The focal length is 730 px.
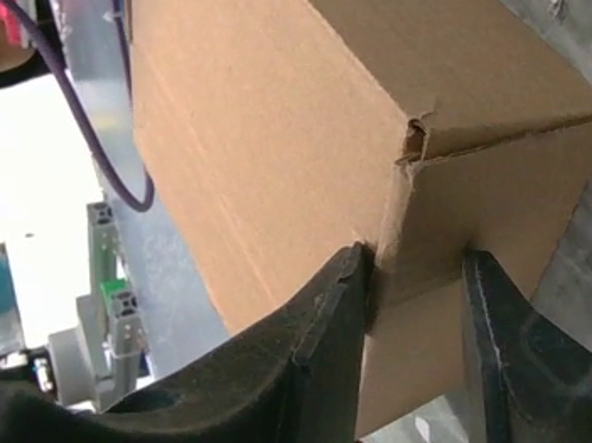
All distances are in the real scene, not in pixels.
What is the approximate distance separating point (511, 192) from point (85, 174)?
3.084m

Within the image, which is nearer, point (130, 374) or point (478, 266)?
point (478, 266)

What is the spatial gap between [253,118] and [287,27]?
35 millimetres

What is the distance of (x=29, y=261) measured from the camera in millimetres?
2954

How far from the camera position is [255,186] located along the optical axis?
19.7 cm

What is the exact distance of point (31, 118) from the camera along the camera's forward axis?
316.4 centimetres

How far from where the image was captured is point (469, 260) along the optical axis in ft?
0.430

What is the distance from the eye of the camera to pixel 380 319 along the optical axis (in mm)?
148

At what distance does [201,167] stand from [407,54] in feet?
0.377

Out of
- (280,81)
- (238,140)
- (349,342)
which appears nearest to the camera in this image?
(349,342)

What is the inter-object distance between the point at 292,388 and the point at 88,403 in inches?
43.65

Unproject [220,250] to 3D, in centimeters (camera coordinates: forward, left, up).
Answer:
(24.2, 2.3, -0.9)

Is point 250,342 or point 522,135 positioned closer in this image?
point 250,342

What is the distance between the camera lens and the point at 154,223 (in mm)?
676

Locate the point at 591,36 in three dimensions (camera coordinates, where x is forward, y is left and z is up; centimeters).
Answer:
(14.2, -6.1, 3.8)

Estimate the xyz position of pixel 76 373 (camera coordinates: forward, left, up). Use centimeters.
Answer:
(113.1, 30.0, -21.2)

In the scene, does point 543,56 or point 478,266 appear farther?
point 543,56

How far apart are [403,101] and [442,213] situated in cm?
2.2

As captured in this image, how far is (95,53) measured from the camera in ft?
2.616

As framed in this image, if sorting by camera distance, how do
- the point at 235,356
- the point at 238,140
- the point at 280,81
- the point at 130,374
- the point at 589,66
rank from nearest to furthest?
1. the point at 235,356
2. the point at 589,66
3. the point at 280,81
4. the point at 238,140
5. the point at 130,374

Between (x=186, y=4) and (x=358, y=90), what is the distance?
10.1 centimetres

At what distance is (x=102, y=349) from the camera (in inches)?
44.34

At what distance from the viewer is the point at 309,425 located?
3.40 inches
